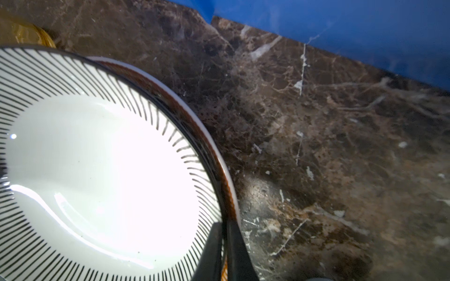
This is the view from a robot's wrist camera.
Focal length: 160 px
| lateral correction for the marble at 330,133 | Right |
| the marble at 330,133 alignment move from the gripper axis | Right 0.07 m and up 0.04 m |
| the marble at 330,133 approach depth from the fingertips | 0.04 m |
